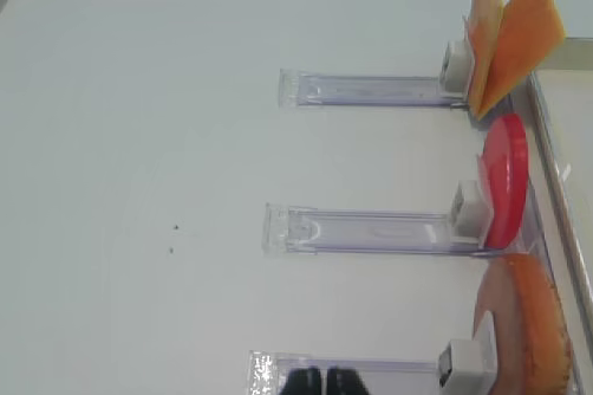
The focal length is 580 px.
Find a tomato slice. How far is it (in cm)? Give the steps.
Pixel: (504, 148)
Edges: (504, 115), (507, 245)
Apparent size = √((507 − 504)² + (245 − 115)²) = 130 px
Physical size ≈ 7.6 cm
Depth = focal length × physical size ÷ apparent size = 580 × 7.6 ÷ 130 = 33.9 cm
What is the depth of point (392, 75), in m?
0.49
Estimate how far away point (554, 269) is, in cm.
35.7
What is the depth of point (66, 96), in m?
0.48
